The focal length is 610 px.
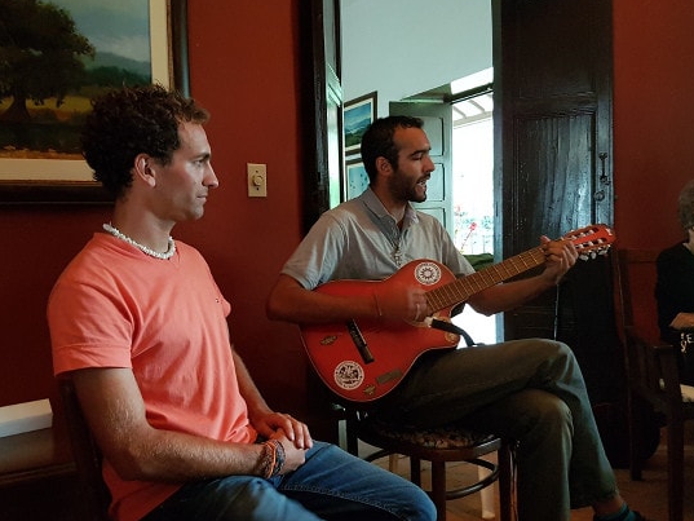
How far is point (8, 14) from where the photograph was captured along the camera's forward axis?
5.17 ft

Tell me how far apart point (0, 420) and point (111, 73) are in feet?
3.20

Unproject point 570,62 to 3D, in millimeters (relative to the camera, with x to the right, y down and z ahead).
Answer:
(1002, -888, 2807)

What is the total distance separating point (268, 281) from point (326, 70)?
72 centimetres

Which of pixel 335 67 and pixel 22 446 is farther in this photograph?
pixel 335 67

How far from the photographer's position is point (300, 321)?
161 cm

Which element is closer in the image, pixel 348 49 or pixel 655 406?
pixel 655 406

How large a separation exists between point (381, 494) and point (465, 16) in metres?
3.74

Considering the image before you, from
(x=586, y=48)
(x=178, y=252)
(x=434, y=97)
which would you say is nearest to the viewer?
(x=178, y=252)

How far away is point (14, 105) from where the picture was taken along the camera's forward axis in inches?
62.9

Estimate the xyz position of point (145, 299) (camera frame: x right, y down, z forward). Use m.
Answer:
(-0.33, 0.06, 1.01)

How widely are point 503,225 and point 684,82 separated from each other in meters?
1.19

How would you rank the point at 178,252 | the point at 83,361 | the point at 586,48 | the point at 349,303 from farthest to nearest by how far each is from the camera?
the point at 586,48 > the point at 349,303 > the point at 178,252 > the point at 83,361

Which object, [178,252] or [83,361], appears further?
[178,252]

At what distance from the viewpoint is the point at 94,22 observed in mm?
1702

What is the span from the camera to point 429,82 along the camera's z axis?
4511 mm

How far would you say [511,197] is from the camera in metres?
2.86

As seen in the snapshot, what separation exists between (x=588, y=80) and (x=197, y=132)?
2.19m

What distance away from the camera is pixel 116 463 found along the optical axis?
35.4 inches

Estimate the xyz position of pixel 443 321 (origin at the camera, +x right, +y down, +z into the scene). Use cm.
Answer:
(26, 16, 166)

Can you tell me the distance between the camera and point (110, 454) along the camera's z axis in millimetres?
896

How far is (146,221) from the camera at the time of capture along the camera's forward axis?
3.63 ft

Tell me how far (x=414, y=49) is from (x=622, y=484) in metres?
3.36
